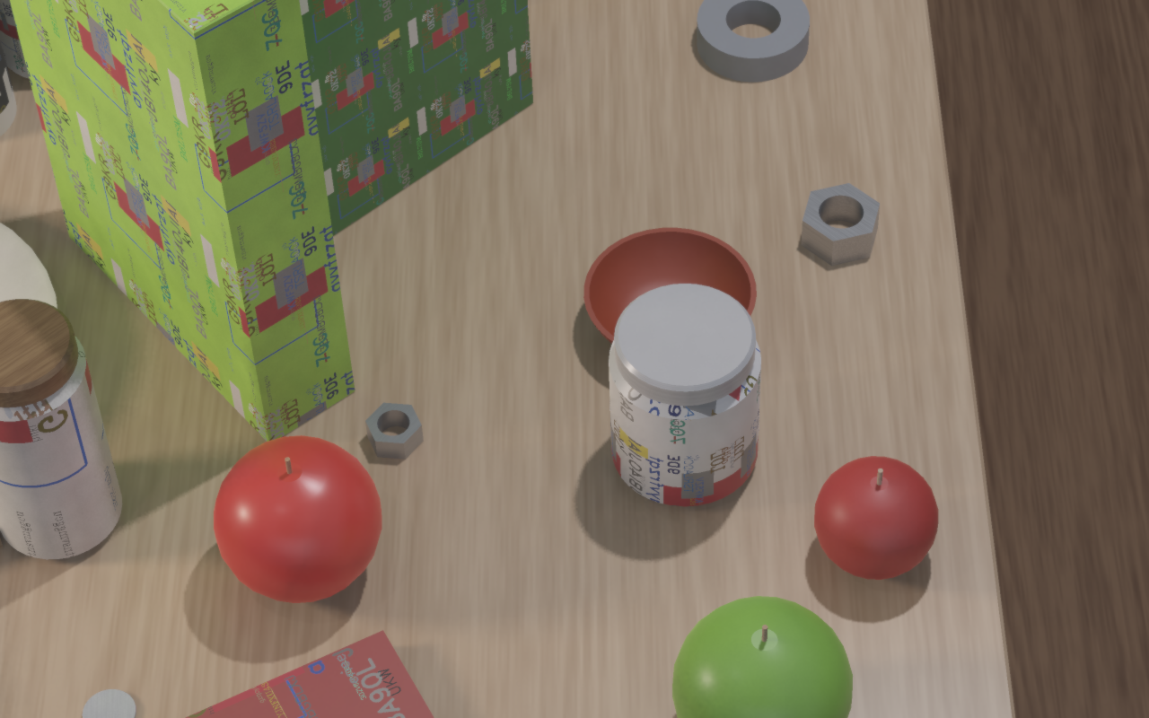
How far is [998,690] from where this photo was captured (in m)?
1.32

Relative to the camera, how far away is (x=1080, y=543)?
244.9 centimetres

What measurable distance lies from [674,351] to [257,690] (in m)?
0.26

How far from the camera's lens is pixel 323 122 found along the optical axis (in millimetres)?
1458

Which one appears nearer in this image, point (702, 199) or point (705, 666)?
point (705, 666)

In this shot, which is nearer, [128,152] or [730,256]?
[128,152]

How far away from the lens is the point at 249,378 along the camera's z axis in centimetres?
139.9

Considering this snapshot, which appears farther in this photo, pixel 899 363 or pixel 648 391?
pixel 899 363

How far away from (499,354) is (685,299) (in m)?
0.14

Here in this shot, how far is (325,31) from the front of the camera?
1415mm

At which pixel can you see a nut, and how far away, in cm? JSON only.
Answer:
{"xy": [391, 419], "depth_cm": 143.1}

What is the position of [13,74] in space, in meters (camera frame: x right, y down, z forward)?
(-0.329, -0.167, 1.613)

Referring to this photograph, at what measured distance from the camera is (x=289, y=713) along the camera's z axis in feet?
4.30

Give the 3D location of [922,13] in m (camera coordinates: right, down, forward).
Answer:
(0.206, -0.205, 1.624)

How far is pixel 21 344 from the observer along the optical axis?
1.30 metres

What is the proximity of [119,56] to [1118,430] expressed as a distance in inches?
56.61

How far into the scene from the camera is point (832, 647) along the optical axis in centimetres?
126.2

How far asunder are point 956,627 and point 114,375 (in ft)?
1.52
